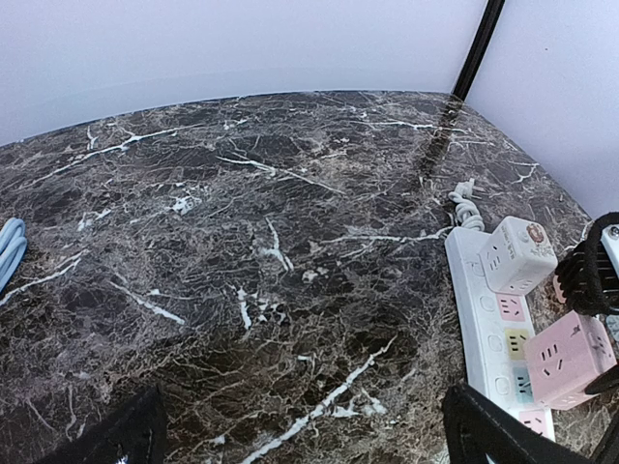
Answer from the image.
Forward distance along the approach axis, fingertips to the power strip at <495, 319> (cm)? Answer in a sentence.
Counting only the direction the gripper points, the power strip at <495, 319> is ahead of the jaw tips by 15.4 centimetres.
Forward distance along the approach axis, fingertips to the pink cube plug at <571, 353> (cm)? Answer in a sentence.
Counting only the direction the gripper points, the pink cube plug at <571, 353> is ahead of the jaw tips by 6.4 centimetres.
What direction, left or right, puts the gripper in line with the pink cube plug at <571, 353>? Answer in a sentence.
Measured against the claw, the pink cube plug at <571, 353> lies right.
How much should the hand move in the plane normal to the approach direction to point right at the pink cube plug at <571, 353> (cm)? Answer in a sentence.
Aligning the claw with the pink cube plug at <571, 353> in the gripper's frame takes 19.4 centimetres right and 6.5 centimetres down.
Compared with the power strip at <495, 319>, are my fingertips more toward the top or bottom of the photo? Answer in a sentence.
The fingertips are closer to the bottom edge than the power strip at <495, 319>.
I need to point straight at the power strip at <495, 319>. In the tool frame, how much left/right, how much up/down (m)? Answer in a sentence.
The in-plane displacement from the gripper axis to the power strip at <495, 319> amounts to 0.181 metres right and 0.098 metres down.
